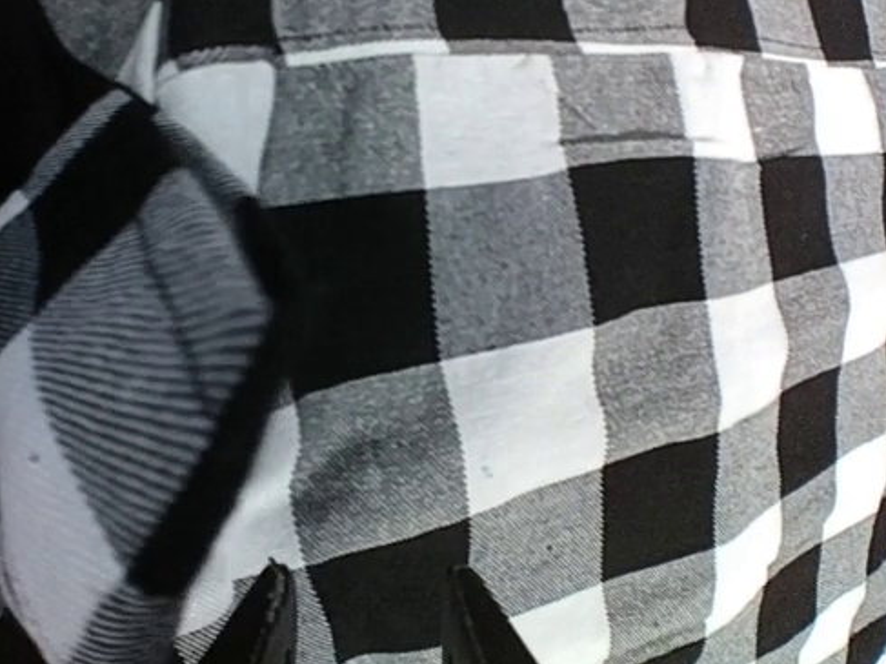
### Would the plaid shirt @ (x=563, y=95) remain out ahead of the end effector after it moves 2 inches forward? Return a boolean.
true

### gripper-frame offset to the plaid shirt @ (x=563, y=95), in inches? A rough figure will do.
2 inches right, 3 inches up, 3 inches forward

